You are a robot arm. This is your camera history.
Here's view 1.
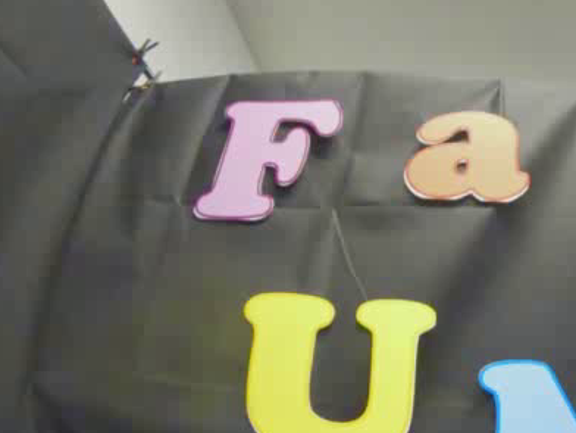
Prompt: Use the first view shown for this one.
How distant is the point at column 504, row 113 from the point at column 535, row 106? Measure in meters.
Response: 0.085 m

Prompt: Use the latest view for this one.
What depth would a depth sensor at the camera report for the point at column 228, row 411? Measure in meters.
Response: 0.771 m

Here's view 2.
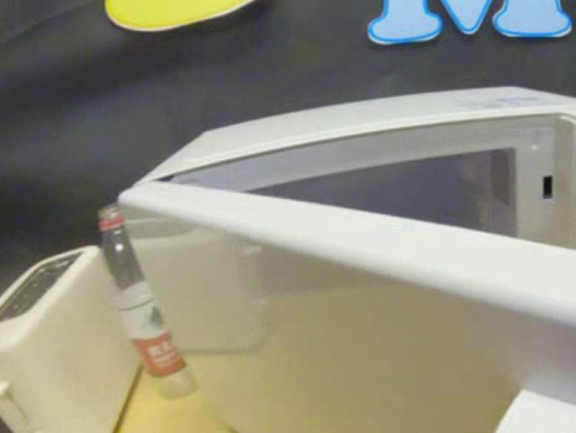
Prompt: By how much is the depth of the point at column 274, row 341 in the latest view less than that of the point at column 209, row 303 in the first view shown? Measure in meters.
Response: 0.674 m

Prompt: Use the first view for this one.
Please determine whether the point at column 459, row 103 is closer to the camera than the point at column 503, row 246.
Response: no

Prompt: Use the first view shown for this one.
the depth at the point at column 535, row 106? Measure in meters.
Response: 0.977 m

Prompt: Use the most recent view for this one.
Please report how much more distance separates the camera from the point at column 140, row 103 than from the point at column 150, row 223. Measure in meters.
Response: 0.425 m

